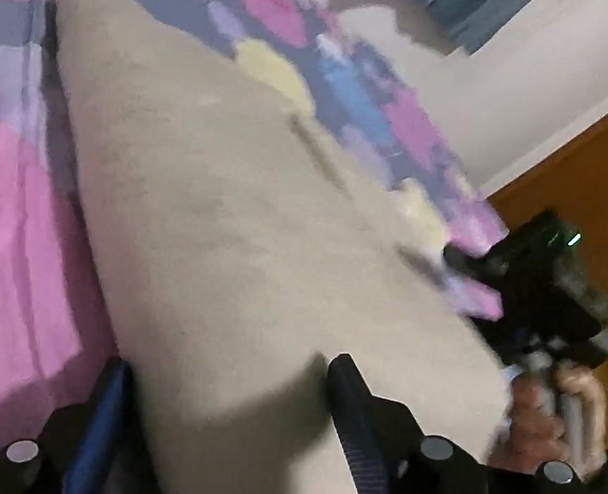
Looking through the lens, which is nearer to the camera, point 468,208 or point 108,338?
point 108,338

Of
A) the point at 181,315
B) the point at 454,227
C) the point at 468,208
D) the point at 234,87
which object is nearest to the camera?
the point at 181,315

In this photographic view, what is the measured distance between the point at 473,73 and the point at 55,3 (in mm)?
1271

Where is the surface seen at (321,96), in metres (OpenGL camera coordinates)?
(0.018, 0.134, -0.376)

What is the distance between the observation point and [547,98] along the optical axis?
1.494m

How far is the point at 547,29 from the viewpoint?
1094 mm

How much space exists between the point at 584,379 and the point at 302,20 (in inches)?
18.79

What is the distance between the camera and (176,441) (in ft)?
0.295

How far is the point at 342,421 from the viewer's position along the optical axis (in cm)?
10.4

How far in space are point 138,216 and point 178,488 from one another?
0.069 meters

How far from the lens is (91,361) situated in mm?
107

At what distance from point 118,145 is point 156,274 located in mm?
42

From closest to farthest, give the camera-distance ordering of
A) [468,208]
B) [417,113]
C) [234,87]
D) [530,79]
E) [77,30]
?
[77,30]
[234,87]
[468,208]
[417,113]
[530,79]

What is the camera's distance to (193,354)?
96mm

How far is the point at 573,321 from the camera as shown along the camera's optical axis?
234 millimetres

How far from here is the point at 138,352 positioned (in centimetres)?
9.9

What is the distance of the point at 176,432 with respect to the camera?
9.0 cm

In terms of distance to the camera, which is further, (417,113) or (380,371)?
(417,113)

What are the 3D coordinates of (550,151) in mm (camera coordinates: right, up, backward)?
(1249, 470, -1907)

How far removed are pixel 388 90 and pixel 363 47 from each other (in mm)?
133

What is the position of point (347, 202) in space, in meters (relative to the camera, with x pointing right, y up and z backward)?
(0.022, 0.022, -0.218)

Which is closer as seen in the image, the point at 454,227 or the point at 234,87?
the point at 234,87
